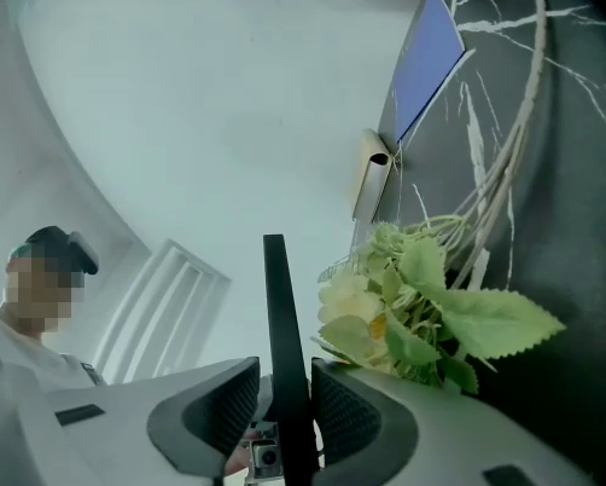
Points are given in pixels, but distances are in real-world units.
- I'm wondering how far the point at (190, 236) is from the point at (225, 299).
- 25.4 inches
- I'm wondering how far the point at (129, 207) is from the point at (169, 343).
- 46.8 inches
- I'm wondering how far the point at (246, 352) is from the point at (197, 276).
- 35.9 inches
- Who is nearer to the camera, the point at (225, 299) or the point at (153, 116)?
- The point at (153, 116)
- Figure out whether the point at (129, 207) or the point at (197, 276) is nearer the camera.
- The point at (129, 207)
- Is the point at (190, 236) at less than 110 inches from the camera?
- Yes
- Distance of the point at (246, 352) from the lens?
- 47.6 inches
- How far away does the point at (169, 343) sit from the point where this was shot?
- 46.6 inches
